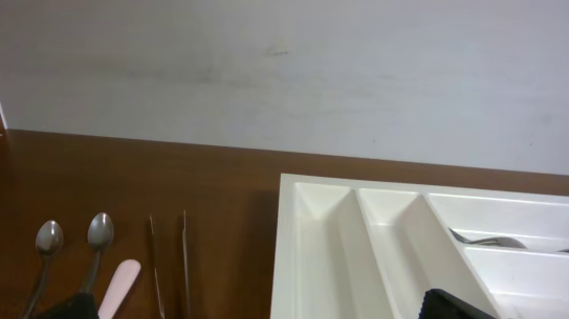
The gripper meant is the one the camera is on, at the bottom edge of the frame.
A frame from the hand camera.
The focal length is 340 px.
With respect to the gripper, is the metal spoon at pixel (101,228) located on the left or on the right? Answer in JSON.
Answer: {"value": "left"}
The gripper tips — how far from the white plastic spoon at pixel (127,271)? [centimeters] Answer in JSON.
Answer: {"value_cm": 27.7}
